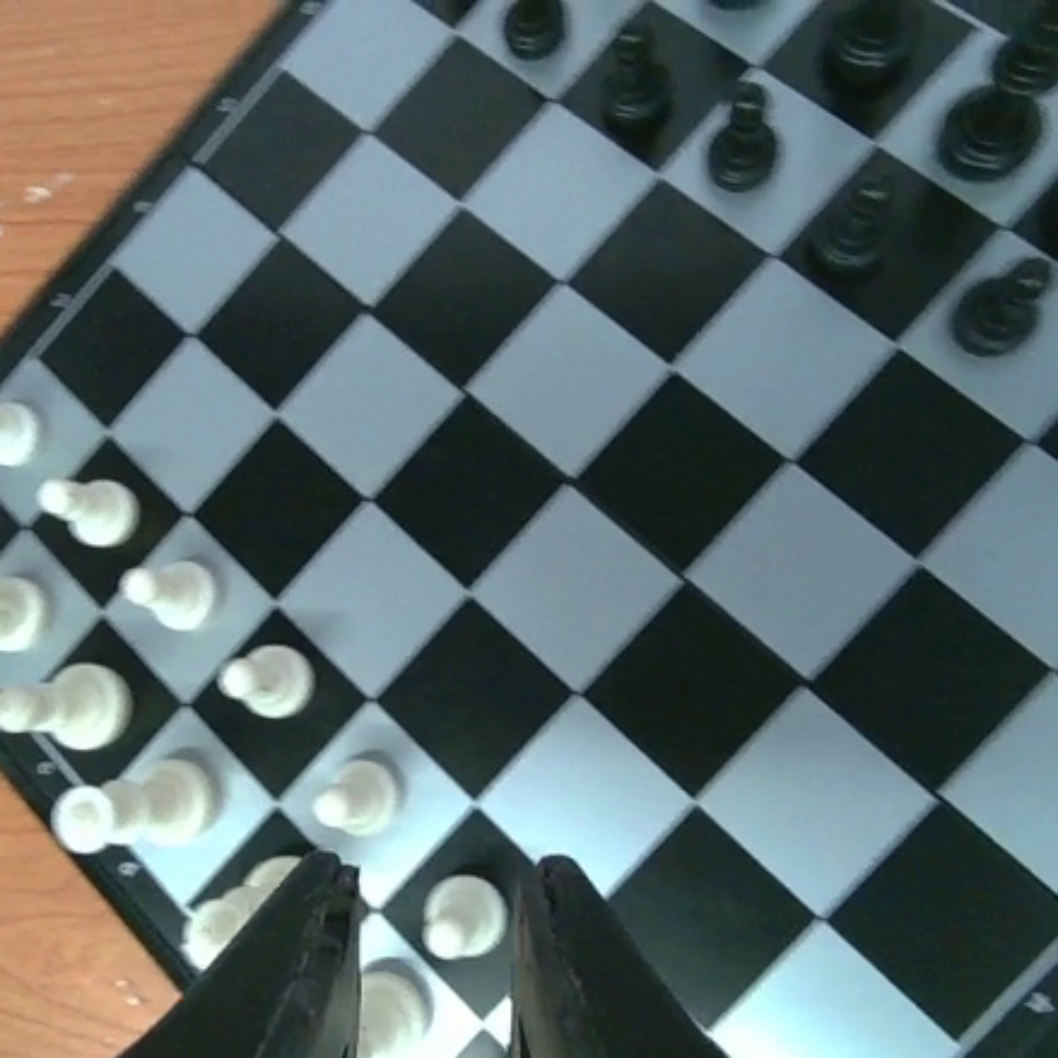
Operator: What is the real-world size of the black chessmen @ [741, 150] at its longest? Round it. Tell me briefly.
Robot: Best guess, 2 cm.
